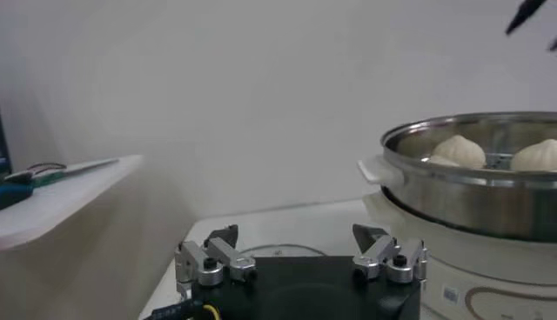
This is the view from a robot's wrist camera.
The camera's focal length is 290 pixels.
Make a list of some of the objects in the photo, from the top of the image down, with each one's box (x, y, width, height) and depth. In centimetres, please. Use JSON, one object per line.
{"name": "stainless steel steamer", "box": [359, 112, 198, 131], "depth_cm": 27.9}
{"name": "white steamed bun", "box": [433, 135, 53, 34], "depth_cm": 45.1}
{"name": "white steamed bun", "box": [511, 139, 46, 32], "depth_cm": 37.4}
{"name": "teal tool", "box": [32, 159, 86, 29], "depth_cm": 52.8}
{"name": "white electric cooker", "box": [364, 191, 193, 129], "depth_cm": 32.5}

